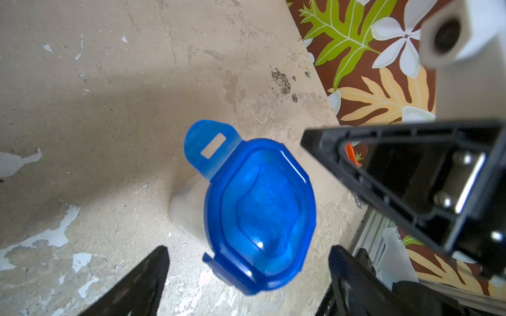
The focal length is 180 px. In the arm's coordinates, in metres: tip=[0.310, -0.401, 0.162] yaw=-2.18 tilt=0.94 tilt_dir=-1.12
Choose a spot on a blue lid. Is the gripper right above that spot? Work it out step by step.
Blue lid: at (261, 207)
Going straight down, the gripper lands at: (250, 255)
Gap right in the picture ≈ 0.006 m
Gap up in the picture ≈ 0.024 m
Picture right, in the arm's axes = (cos(yaw), sin(yaw)) = (cos(-2.18), sin(-2.18)) = (-0.572, -0.820)
Picture up, in the arm's axes = (-sin(yaw), cos(yaw)) = (0.820, -0.572)
Move = gap right * picture right + gap up * picture up = 0.006 * (-0.572, -0.820) + 0.024 * (0.820, -0.572) = (0.016, -0.019) m
Target = tip + move = (0.310, -0.401) + (0.016, -0.019) = (0.326, -0.420) m
Length of the move = sqrt(0.016^2 + (-0.019)^2) = 0.025 m
Lined up (within 0.02 m)? 0.025 >= 0.02, so no
